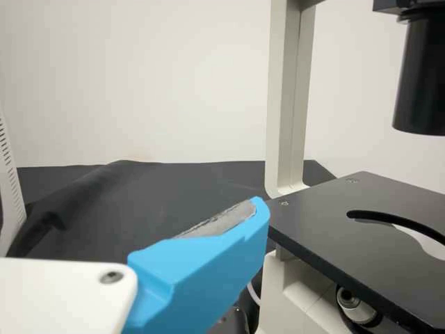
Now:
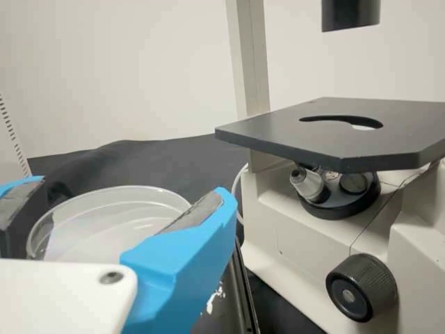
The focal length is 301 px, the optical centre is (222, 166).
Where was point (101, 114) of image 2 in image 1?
[104, 131]
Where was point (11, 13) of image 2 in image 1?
[24, 20]
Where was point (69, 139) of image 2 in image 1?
[68, 153]
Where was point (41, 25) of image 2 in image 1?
[53, 35]
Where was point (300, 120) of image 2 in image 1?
[348, 214]
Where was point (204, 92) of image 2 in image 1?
[213, 120]
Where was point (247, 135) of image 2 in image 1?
[289, 236]
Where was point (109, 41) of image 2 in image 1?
[122, 59]
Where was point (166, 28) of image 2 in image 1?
[182, 52]
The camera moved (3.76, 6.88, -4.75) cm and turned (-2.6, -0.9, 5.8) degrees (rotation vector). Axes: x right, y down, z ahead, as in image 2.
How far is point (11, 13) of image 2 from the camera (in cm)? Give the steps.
Same point in image 1: (24, 20)
Lens distortion: small
With the camera's turn undone = (24, 20) rotated by (2.6, 0.9, -5.8) degrees = (12, 25)
Shift in y = 25 − 13 = 12 px
Pixels from centre = 25 − 166 = -141 px
Depth = (focal length × move down − pixels from centre × move ahead) ÷ shift = (301 × 6.88 − (-141) × (-4.75)) ÷ 12 = (2070.88 − 669.75) ÷ 12 = 1401.13 ÷ 12 = 116.8 cm
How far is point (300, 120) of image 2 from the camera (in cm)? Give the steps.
Same point in image 1: (348, 214)
Lens distortion: small
With the camera's turn undone = (348, 214) rotated by (2.6, 0.9, -5.8) degrees = (356, 187)
Shift in y = 187 − 120 = 67 px
Pixels from centre = 187 − 166 = 21 px
Depth = (focal length × move down − pixels from centre × move ahead) ÷ shift = (301 × 6.88 − 21 × (-4.75)) ÷ 67 = (2070.88 − (-99.75)) ÷ 67 = 2170.63 ÷ 67 = 32.4 cm
